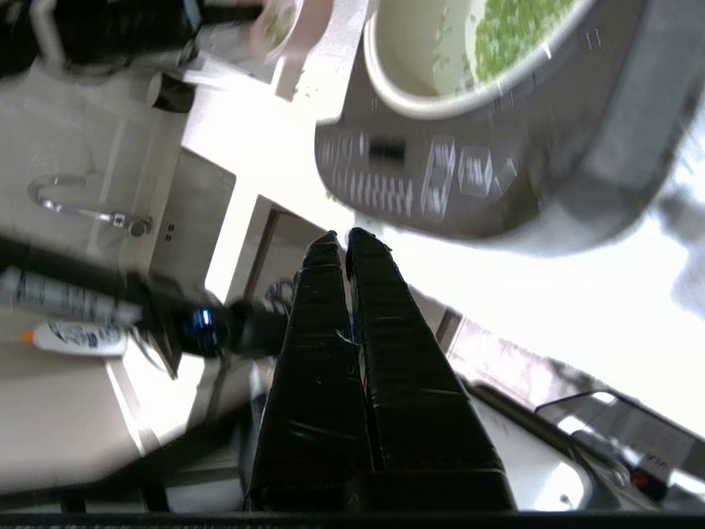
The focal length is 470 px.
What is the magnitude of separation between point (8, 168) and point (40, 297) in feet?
2.889

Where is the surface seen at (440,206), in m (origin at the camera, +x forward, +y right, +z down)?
(0.334, 0.060, -0.040)

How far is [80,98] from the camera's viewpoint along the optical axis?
1.164 meters

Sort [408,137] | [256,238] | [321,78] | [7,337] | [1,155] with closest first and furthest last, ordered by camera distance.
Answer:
[408,137] < [321,78] < [256,238] < [1,155] < [7,337]

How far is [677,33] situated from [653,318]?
8.03 inches

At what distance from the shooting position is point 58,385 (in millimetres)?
1288

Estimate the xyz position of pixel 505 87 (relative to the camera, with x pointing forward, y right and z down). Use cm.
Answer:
(32.4, 10.1, -11.8)

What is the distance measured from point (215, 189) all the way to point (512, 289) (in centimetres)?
106.1

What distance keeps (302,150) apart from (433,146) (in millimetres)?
507

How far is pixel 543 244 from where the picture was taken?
39.3 centimetres

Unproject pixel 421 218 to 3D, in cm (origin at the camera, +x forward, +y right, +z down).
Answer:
(34.6, 4.8, -3.3)

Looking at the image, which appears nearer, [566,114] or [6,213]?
[566,114]

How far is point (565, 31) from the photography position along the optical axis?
0.302 meters

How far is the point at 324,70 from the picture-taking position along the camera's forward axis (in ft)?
2.643

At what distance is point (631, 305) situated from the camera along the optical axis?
0.401 metres

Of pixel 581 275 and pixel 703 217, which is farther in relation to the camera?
pixel 581 275

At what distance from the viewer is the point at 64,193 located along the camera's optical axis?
1223mm

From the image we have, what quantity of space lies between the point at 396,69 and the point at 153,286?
0.384m

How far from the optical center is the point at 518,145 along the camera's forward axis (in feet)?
0.980

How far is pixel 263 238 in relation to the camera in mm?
954

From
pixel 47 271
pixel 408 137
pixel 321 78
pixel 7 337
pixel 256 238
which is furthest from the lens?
pixel 7 337

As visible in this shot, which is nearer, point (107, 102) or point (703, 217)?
point (703, 217)

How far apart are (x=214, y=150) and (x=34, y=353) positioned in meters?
0.897
